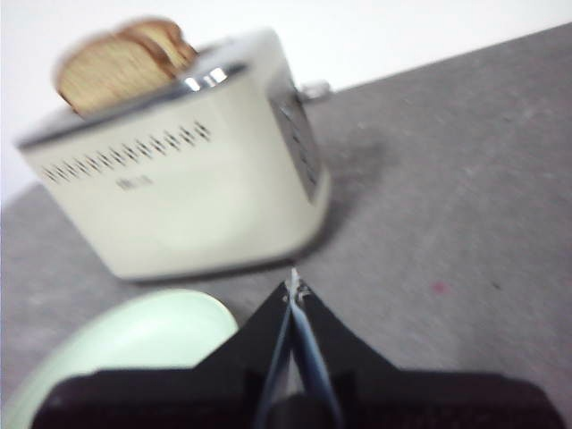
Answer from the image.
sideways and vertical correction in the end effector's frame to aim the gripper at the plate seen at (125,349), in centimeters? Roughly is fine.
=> It's 15 cm to the left and 17 cm down.
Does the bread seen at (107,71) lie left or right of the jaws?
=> My answer: left.
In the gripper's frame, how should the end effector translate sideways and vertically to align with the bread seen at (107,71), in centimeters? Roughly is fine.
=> To line the gripper up with the bread seen at (107,71) in its own frame, it should move 15 cm to the left and 6 cm up.
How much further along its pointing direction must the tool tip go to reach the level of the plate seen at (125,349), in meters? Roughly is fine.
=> About 0.17 m, forward only.
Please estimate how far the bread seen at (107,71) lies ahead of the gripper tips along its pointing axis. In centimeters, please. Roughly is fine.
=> 23 cm forward.
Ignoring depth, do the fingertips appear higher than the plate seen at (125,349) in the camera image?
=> Yes.
